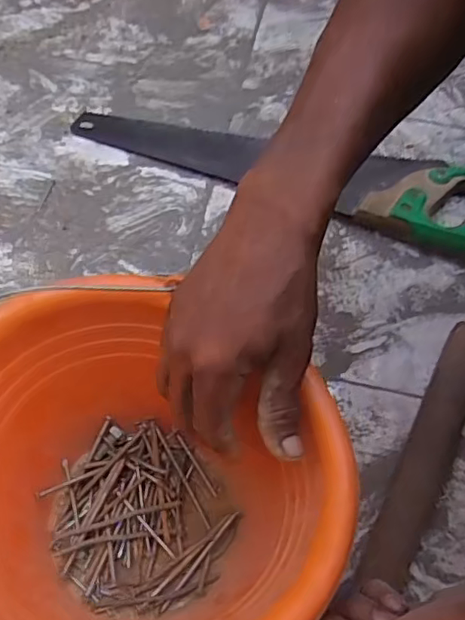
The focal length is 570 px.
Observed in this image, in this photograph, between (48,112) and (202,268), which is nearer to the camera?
(202,268)

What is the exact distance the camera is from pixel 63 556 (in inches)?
16.16

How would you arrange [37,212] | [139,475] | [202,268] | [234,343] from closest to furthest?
[234,343] < [202,268] < [139,475] < [37,212]

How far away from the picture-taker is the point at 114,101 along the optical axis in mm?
738

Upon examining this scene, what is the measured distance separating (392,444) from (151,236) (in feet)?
1.057

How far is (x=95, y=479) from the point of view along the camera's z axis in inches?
17.50

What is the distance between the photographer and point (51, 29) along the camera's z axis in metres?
0.810

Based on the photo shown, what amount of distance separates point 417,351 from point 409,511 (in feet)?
0.545

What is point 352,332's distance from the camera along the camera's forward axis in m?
0.575

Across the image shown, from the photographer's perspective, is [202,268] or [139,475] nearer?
[202,268]

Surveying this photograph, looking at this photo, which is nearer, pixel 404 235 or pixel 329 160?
pixel 329 160

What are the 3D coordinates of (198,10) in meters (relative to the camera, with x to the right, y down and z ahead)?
(-0.051, -0.426, 0.858)

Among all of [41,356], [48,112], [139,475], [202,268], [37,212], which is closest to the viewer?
[202,268]

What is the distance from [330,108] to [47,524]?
1.172 ft

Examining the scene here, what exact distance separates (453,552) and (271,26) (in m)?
0.706

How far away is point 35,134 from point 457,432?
1.866 feet

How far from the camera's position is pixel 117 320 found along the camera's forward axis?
0.397 metres

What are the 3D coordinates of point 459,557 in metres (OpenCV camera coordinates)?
(0.184, 0.203, 0.464)

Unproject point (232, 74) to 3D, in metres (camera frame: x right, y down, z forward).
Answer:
(-0.002, -0.302, 0.775)

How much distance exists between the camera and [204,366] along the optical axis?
0.999 feet

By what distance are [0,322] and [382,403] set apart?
1.134 feet

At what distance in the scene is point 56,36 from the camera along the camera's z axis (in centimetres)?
80.4

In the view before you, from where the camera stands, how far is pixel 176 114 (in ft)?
2.399
